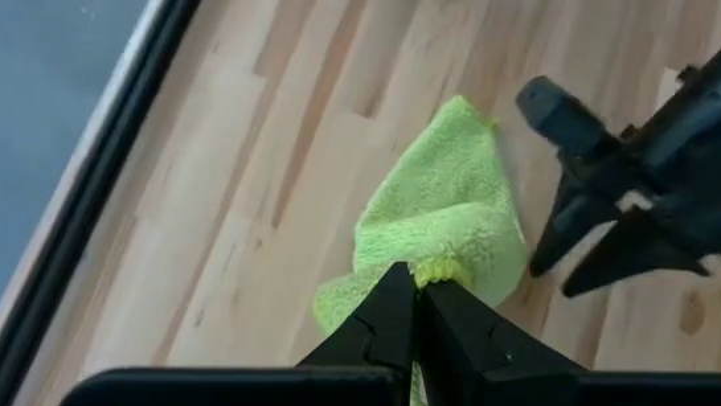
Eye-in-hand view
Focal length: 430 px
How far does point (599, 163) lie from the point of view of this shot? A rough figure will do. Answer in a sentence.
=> Measured from the camera, point (599, 163) is 9 in away.
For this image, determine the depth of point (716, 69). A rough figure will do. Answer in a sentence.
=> Relative to the camera, point (716, 69) sits at a depth of 7 in.
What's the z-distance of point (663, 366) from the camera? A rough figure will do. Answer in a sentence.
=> Along the camera's viewing axis, point (663, 366) is 12 in out.
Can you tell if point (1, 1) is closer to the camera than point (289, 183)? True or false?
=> False.
